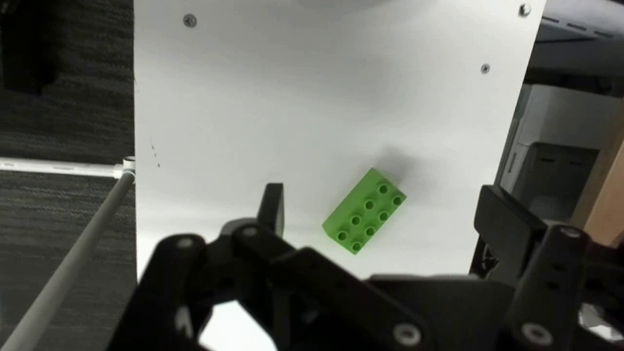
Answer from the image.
Q1. Say the depth of the green brick located at 362,215.
A1. about 292 mm

Q2. Please report the distance between the lens and pixel 200,43.
A2. about 248 mm

Q3. How much distance separates the camera from pixel 291,199?
A3. about 293 mm

